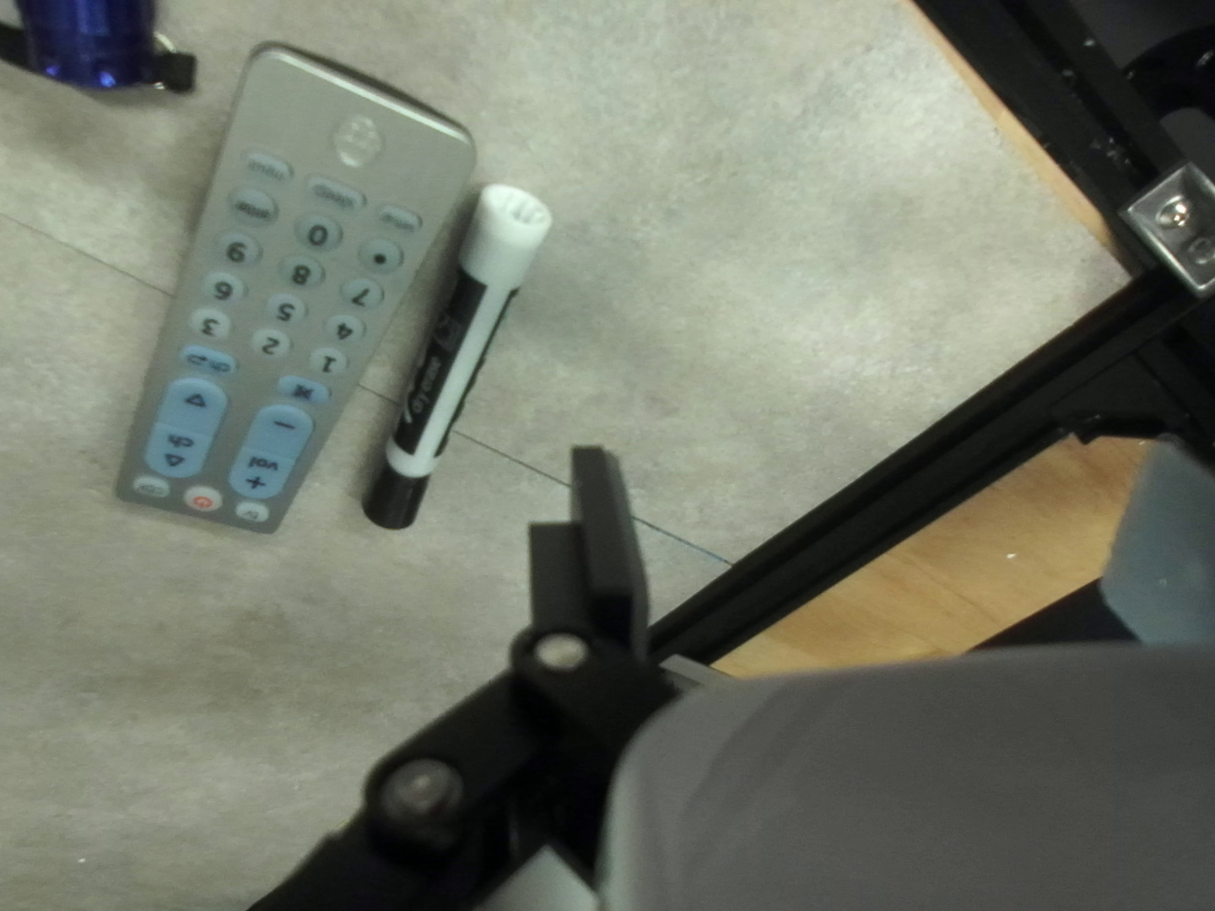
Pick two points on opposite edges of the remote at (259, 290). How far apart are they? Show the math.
Physical span ≈ 4.7 cm
Endpoints: (185, 266), (384, 330)
Span in the image = sqrt((384 - 185)^2 + (330 - 266)^2) = 209 px
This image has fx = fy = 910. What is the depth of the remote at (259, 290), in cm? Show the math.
Depth = focal length * physical span / span in the image = 910 * 4.7 / 209 = 20.5 cm
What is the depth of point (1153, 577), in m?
0.144
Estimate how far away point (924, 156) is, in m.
0.231
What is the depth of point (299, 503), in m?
0.306
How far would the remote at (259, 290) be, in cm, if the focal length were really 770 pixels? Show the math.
Depth = focal length * physical span / span in the image = 770 * 4.7 / 209 = 17.3 cm
